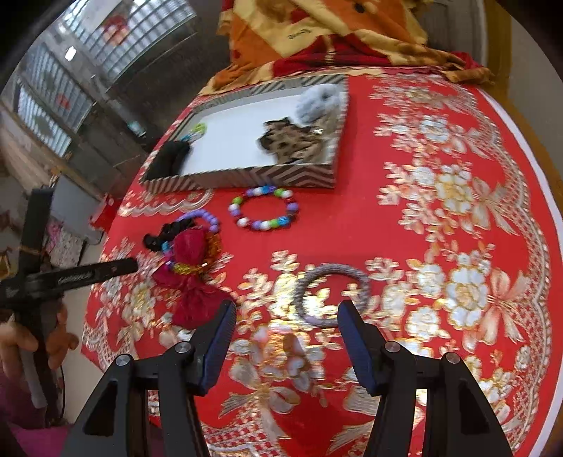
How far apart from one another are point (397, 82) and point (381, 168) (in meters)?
0.256

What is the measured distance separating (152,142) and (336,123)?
51.43 inches

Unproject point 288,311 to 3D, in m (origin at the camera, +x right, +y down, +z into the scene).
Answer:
(0.003, 0.053, 0.179)

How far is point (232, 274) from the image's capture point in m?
0.211

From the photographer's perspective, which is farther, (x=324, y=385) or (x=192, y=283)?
(x=192, y=283)

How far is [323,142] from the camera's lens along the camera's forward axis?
220 millimetres

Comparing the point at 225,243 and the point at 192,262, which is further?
the point at 225,243

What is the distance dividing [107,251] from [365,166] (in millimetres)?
452

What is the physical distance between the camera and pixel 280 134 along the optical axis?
19.0cm

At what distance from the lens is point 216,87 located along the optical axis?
465 millimetres

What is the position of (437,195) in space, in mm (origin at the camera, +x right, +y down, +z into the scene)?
(154, -54, 173)

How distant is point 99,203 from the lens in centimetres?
184.7

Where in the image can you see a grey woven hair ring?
[330,269]

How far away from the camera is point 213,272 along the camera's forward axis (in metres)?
0.219

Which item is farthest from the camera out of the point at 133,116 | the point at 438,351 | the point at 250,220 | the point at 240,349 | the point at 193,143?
the point at 133,116

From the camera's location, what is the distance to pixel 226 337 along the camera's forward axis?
0.092 metres

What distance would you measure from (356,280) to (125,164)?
1.774 metres

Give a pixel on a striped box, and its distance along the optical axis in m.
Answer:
(239, 175), 0.227 m

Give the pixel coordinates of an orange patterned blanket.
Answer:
[316, 31]

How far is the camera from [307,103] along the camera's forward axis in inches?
9.28
